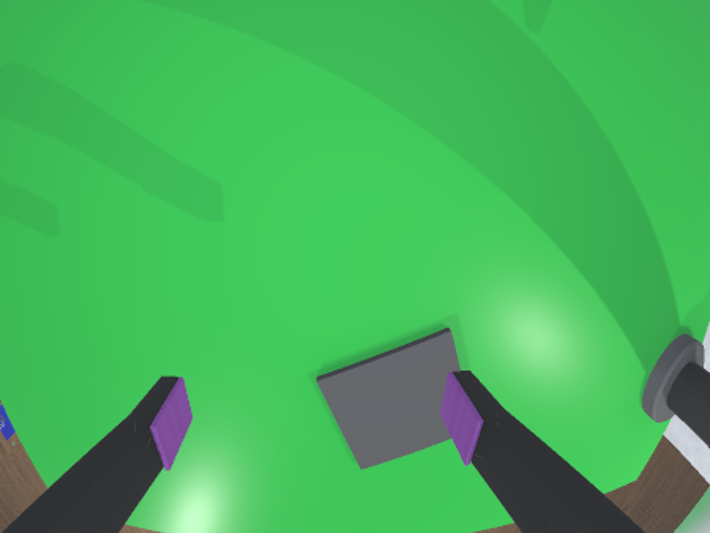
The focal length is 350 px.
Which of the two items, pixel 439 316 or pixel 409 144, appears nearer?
pixel 409 144

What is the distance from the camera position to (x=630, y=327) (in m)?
0.214

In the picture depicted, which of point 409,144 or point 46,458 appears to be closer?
point 409,144

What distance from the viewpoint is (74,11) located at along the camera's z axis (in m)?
0.121

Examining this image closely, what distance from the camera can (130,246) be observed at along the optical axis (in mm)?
164

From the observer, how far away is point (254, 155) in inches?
6.34

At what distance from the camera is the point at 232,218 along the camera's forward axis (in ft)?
0.549

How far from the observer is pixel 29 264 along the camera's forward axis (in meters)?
0.156

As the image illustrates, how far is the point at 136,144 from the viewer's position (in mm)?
151

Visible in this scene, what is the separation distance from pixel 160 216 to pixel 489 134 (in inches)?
7.12

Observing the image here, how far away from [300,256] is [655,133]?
0.271m

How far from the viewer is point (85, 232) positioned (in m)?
0.158

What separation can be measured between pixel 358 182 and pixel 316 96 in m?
0.048

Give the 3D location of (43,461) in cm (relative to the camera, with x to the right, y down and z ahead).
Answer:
(-29.5, 18.1, 19.5)

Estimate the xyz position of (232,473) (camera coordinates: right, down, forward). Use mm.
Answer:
(-86, 151, 209)

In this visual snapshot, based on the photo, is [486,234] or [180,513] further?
[180,513]

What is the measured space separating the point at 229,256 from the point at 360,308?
7.5 cm
